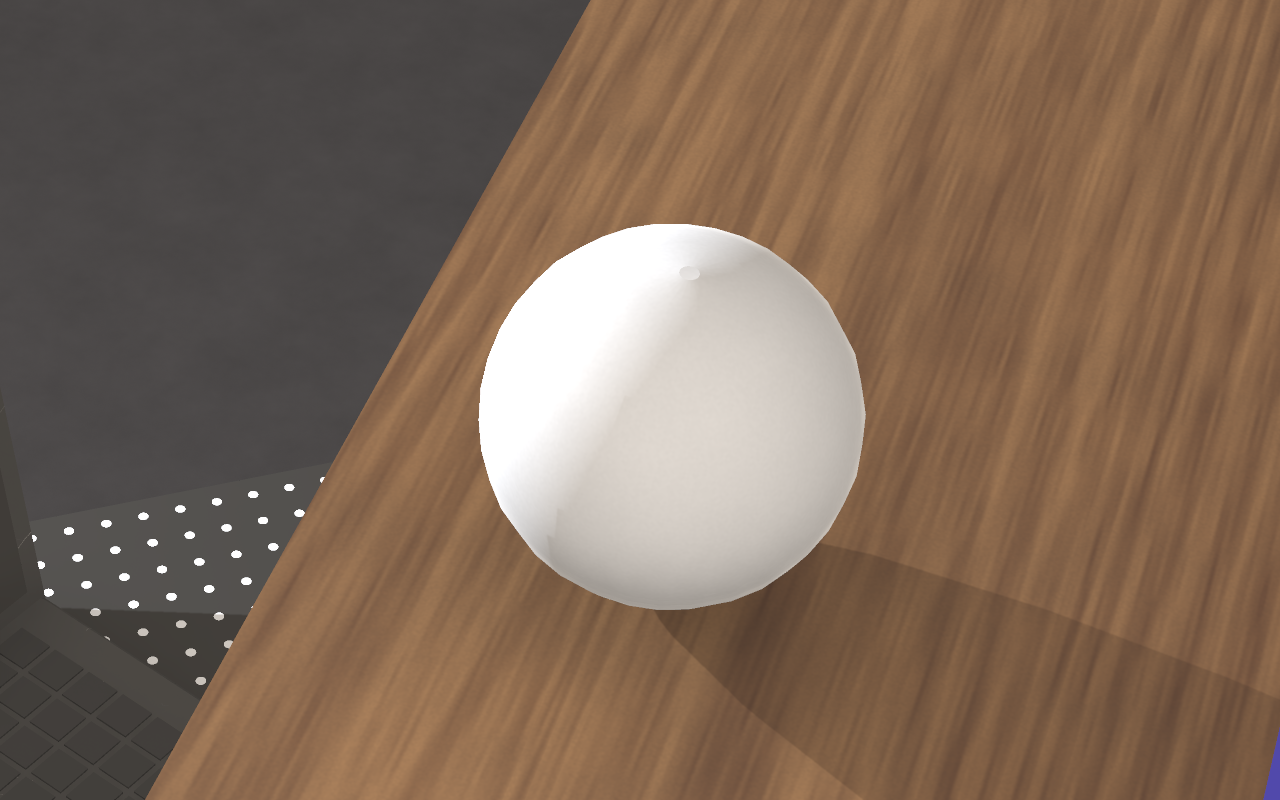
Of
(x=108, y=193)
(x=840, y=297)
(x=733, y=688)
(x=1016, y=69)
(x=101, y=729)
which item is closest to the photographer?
(x=733, y=688)

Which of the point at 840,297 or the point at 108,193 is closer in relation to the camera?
the point at 840,297

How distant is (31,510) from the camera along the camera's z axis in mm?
2589

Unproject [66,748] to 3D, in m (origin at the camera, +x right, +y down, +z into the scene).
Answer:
(-0.233, 0.142, 1.326)

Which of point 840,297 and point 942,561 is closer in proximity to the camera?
point 942,561

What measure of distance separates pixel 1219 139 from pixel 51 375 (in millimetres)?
2104

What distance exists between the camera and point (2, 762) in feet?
4.319

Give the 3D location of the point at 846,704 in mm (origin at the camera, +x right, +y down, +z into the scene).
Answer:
(36, 53, 565)

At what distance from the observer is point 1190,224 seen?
666 mm

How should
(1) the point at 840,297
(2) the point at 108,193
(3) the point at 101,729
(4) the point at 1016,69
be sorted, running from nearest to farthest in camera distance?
(1) the point at 840,297 < (4) the point at 1016,69 < (3) the point at 101,729 < (2) the point at 108,193

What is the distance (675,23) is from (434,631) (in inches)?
7.22

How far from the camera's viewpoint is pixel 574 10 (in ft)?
10.221

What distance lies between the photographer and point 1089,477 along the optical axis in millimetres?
610

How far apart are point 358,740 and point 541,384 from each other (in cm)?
6.8

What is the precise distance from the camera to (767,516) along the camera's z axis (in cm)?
54.0

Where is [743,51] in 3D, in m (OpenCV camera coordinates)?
(0.022, -0.074, 0.695)

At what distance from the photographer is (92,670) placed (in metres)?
1.357

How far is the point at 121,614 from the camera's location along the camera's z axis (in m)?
1.396

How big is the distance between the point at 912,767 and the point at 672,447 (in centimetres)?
7.3

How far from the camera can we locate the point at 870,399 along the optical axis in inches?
24.44

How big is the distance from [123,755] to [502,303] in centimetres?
73.4

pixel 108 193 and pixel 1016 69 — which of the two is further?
pixel 108 193

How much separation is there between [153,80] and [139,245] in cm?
22.8
